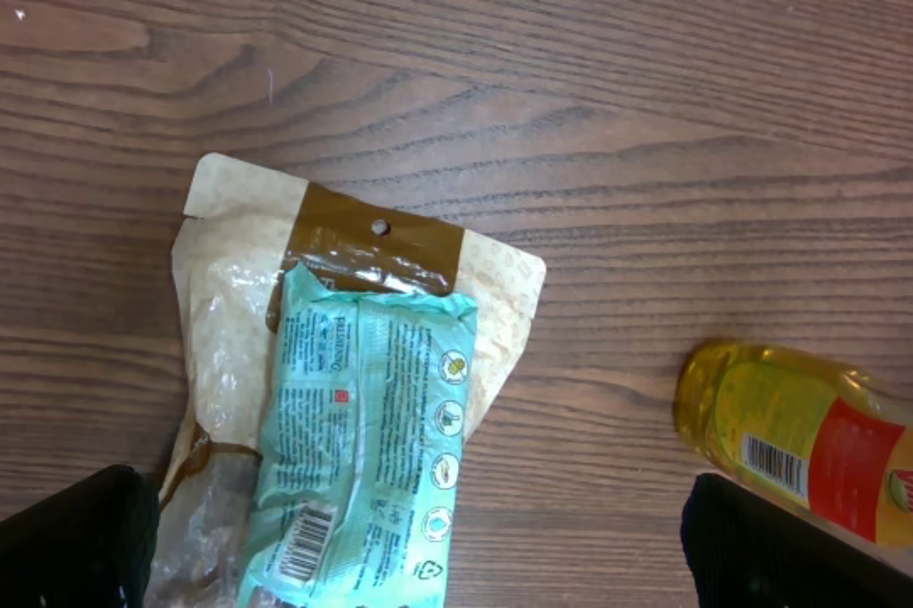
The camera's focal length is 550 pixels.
Counting the bottle at x=825, y=446 and the teal pouch, how many lie further right in the image than the teal pouch: none or one?
one
Would shifting the bottle at x=825, y=446 a little to the left in the picture bring it closer to the teal pouch there?
yes
